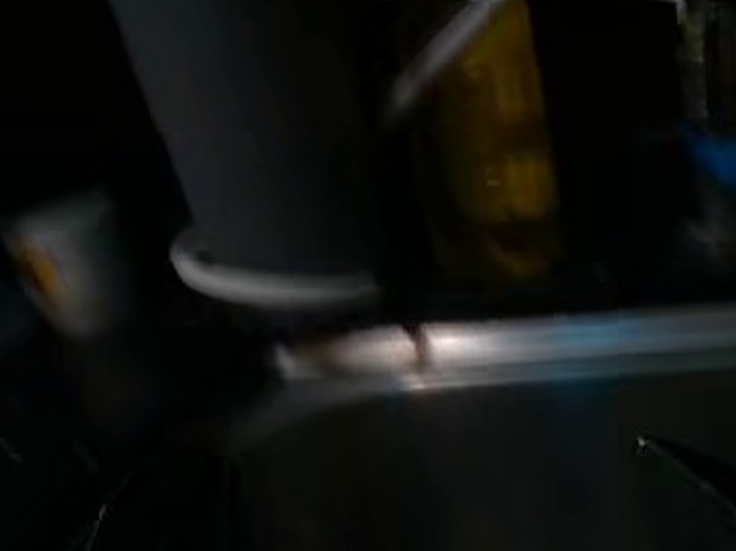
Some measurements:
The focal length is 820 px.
camera range to the spot at [325, 55]:
43.9 centimetres
the spot at [228, 51] depth (from camera):
42.6 centimetres
measured distance the spot at [228, 51] to the spot at [522, 45]:
14.8 centimetres
depth of the spot at [698, 205]:
42.3 centimetres
the spot at [704, 250] observed depth:
42.0 centimetres
depth to the spot at [522, 45]:
42.5 centimetres
